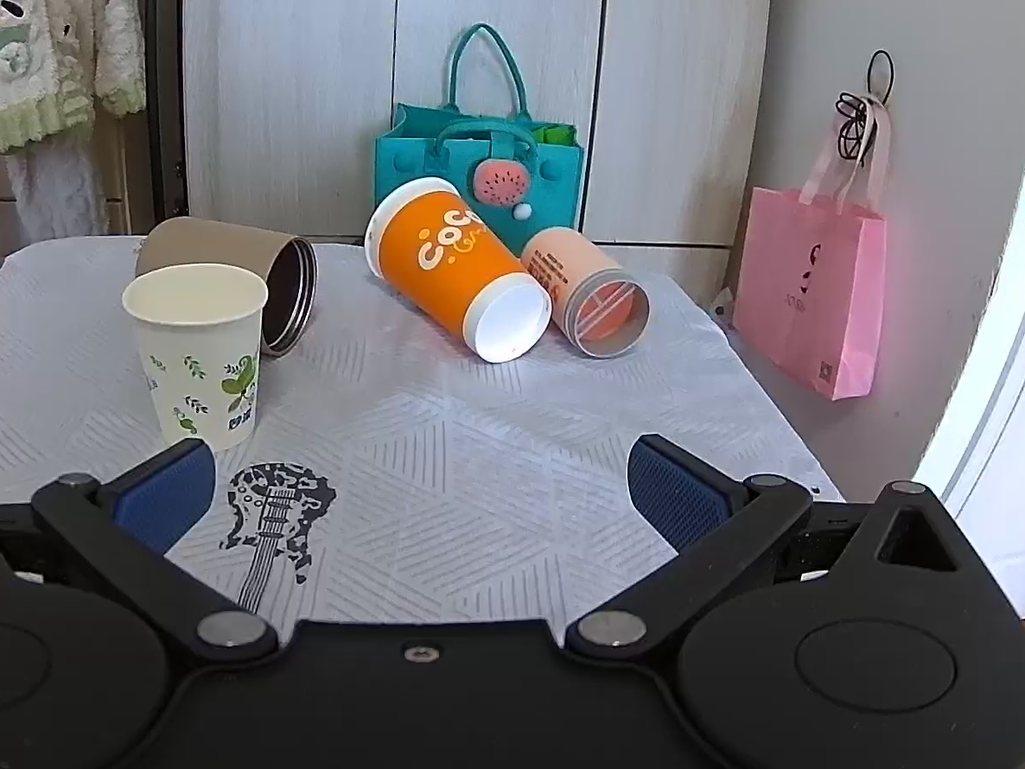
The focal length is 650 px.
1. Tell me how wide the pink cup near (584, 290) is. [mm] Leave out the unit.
56
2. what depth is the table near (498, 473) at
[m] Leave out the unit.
0.308
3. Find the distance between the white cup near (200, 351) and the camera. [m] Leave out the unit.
0.276
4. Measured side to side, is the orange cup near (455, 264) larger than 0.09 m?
nope
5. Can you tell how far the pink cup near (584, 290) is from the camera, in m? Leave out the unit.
0.401
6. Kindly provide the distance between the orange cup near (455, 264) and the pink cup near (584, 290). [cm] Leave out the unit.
8.4
